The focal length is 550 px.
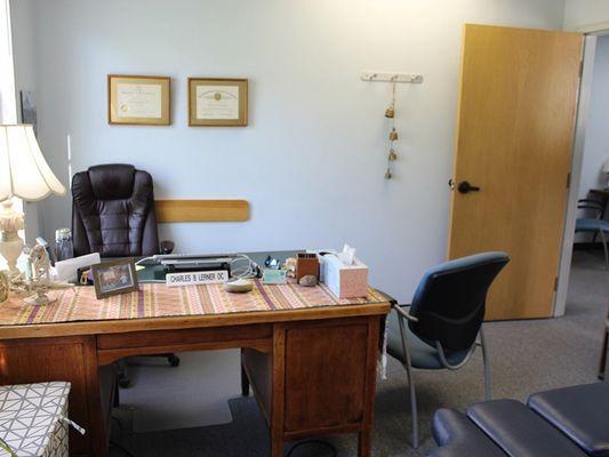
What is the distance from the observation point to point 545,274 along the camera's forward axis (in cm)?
403

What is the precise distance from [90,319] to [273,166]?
6.69 feet

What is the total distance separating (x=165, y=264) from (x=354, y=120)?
193cm

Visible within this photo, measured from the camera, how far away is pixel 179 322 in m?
1.92

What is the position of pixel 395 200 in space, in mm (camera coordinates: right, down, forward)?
(658, -201, 3961)

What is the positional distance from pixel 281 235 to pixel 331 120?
860 mm

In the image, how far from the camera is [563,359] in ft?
11.2

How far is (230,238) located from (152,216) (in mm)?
583

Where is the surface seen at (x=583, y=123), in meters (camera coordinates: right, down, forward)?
(1.99, -0.75, 3.92)

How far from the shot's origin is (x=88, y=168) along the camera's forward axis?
11.0 feet

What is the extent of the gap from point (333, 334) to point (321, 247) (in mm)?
1811

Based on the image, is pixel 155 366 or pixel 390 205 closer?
pixel 155 366

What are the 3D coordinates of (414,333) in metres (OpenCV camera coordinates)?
(0.49, 0.47, 2.48)

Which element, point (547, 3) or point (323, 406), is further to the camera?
point (547, 3)

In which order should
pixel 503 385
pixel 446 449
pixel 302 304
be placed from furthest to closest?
1. pixel 503 385
2. pixel 302 304
3. pixel 446 449

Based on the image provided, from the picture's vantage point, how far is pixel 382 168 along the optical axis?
153 inches

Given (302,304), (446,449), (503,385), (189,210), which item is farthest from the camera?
(189,210)

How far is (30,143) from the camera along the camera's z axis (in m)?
2.04

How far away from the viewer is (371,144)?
151 inches

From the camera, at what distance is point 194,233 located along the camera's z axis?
144 inches

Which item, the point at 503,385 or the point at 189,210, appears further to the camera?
the point at 189,210

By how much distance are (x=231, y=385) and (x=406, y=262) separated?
1693 millimetres

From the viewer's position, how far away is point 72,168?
11.3 ft
